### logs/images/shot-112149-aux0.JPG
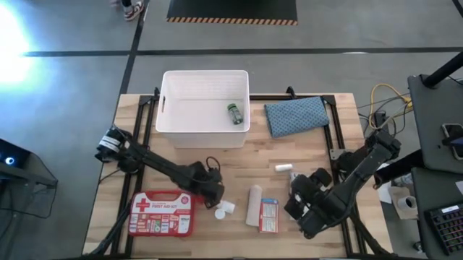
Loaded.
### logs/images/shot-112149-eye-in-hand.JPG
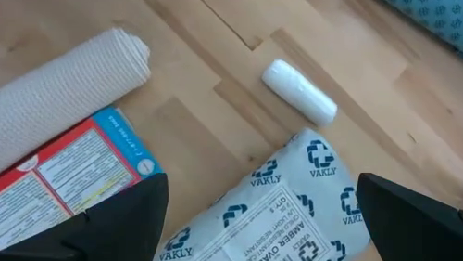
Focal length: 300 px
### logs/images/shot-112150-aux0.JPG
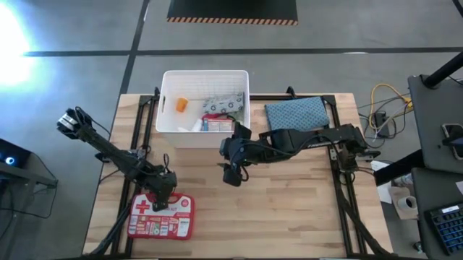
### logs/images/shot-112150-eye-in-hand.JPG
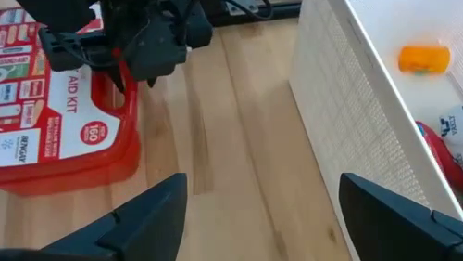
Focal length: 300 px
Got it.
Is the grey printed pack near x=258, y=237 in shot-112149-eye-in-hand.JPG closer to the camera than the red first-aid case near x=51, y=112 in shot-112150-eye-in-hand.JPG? yes
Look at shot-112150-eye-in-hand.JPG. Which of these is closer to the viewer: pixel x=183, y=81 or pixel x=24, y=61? pixel x=24, y=61
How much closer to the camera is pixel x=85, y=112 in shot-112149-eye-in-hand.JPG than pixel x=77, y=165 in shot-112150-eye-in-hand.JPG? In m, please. 0.089 meters
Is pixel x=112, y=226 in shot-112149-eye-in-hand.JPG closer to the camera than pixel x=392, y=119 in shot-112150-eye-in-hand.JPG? yes
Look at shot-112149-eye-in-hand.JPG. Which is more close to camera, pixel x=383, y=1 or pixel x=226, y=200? pixel x=226, y=200
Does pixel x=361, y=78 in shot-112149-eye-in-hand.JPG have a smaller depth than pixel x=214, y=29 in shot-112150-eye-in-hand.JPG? yes
